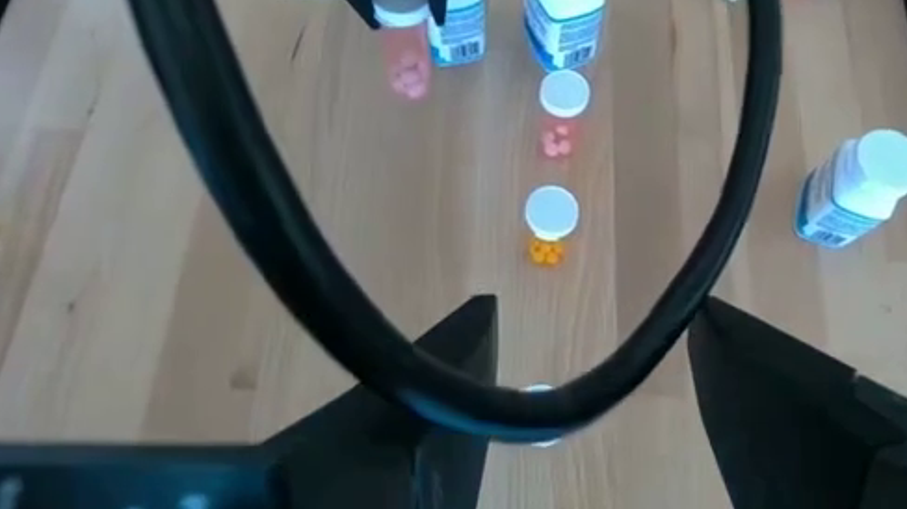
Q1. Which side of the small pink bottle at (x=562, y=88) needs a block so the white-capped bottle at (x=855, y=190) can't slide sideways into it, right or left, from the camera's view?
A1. right

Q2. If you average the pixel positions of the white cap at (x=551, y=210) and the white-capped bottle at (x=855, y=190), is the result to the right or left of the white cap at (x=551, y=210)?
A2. right

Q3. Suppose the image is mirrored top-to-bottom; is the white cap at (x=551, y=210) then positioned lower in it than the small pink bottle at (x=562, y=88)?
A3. no

